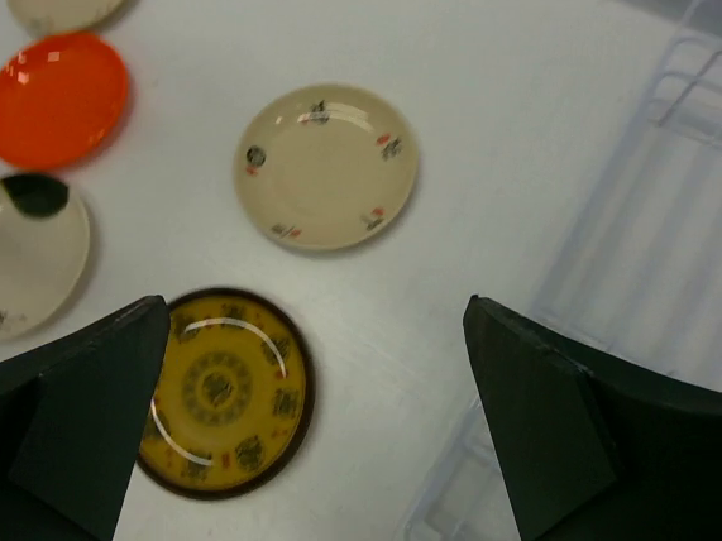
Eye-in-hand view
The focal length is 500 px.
<question>What forward advance puts the fingertips level with the dish rack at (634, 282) (millimetres)? Leave out the unit.</question>
<answer>130</answer>
<question>What side-to-side motion aligns the claw with the dish rack (millimetres)? Leave out the unit. Positive means right.</question>
<answer>+233</answer>
<question>What is the depth gap between the gripper fingertips and the cream plate at (326, 161), along the approach direction only (millimetres)? Leave out the unit.</question>
<answer>246</answer>
<question>How far left or right should I steer the arm to line up with the cream plate at (326, 161) (millimetres)? Leave out the unit. Count right as positive.</question>
<answer>+10</answer>
